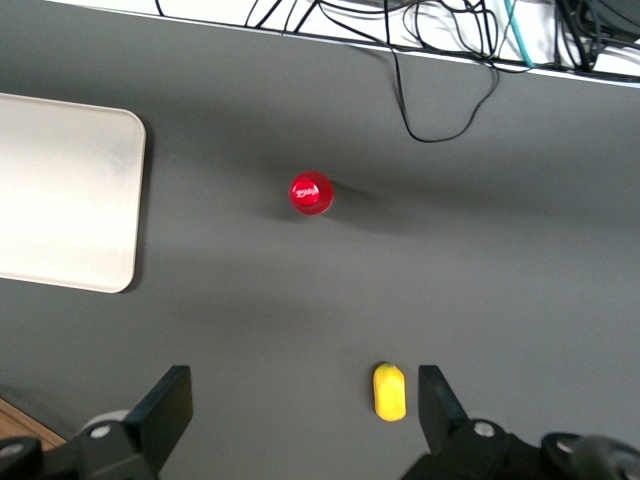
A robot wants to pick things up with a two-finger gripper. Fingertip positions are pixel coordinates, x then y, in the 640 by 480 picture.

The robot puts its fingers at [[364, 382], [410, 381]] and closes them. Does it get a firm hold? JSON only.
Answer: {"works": true}

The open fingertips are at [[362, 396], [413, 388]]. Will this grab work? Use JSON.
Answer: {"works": true}

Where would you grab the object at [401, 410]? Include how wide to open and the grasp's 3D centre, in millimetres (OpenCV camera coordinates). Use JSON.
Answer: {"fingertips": [[366, 389], [408, 387]], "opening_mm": 62, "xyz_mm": [92, 219, 567]}

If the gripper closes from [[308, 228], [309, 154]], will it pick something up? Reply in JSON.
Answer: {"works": true}

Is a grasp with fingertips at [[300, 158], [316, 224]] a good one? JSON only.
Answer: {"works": true}

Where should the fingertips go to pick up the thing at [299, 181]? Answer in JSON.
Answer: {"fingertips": [[296, 220], [320, 167]]}

